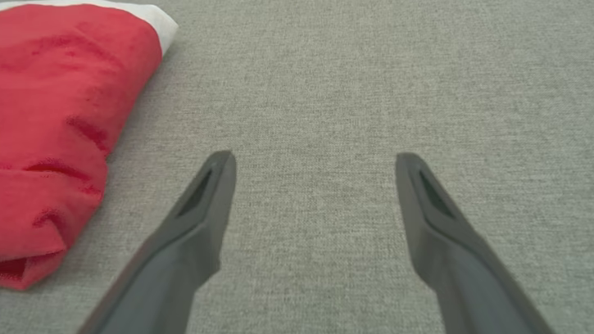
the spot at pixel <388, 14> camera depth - 25.4cm
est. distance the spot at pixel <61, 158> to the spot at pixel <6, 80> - 5.3cm
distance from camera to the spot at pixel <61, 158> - 16.5cm
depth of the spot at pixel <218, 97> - 22.0cm
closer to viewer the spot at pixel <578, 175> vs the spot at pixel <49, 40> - the spot at pixel <578, 175>
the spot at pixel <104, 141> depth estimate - 18.8cm
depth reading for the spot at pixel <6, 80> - 18.1cm
